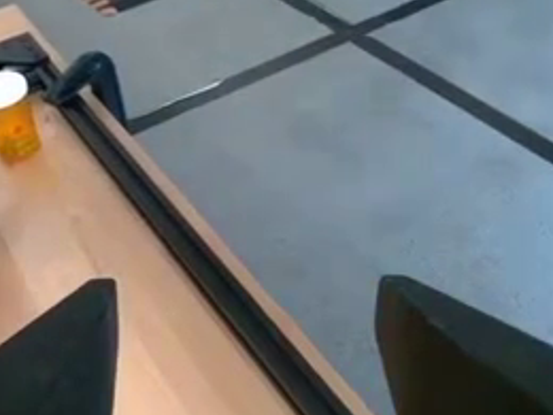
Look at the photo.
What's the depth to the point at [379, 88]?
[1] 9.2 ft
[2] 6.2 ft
[2] 6.2 ft
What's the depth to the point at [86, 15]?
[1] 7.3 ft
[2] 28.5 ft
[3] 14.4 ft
[1] 7.3 ft
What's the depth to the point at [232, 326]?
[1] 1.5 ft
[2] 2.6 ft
[1] 1.5 ft
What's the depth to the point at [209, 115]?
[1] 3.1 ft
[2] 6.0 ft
[2] 6.0 ft
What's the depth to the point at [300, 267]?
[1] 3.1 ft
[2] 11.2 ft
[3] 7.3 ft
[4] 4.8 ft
[4] 4.8 ft
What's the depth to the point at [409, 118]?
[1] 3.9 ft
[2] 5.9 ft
[2] 5.9 ft
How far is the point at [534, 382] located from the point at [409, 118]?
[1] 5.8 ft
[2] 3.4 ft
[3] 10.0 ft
[1] 5.8 ft
